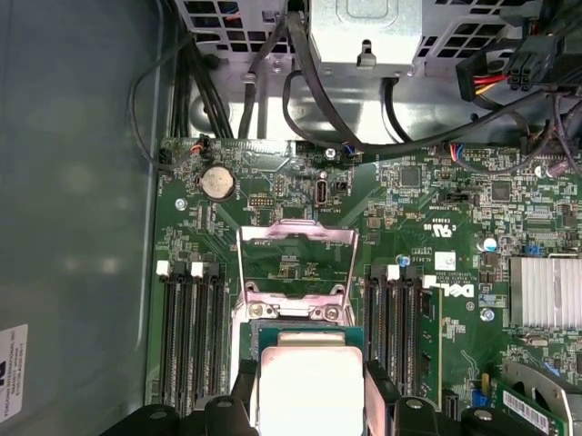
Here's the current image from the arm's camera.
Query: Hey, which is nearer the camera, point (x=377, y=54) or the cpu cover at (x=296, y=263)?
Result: Point (x=377, y=54).
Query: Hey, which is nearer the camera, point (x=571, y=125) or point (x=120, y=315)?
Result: Point (x=120, y=315).
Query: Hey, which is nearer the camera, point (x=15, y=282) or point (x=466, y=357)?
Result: Point (x=15, y=282).
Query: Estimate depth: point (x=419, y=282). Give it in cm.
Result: 21.8 cm.
